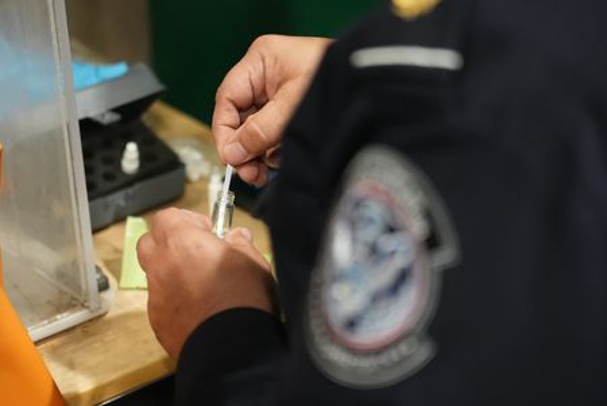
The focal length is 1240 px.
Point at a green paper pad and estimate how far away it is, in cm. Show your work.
Pixel: (131, 255)
Edge pixels: (131, 287), (135, 217)
Span in pixels = √((135 - 131)² + (287 - 217)²) = 70 px
Real span ≈ 5.7 cm
Depth = focal length · real span / span in pixels = 1240 · 5.7 / 70 = 101.0 cm
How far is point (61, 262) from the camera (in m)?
0.946
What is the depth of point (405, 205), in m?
0.578
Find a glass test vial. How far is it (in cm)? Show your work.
Pixel: (225, 216)
Edge pixels: (219, 236), (228, 190)
Span in pixels = √((228 - 219)² + (236 - 190)²) = 47 px
Real span ≈ 3.3 cm
Depth = focal length · real span / span in pixels = 1240 · 3.3 / 47 = 87.1 cm
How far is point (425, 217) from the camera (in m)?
0.573
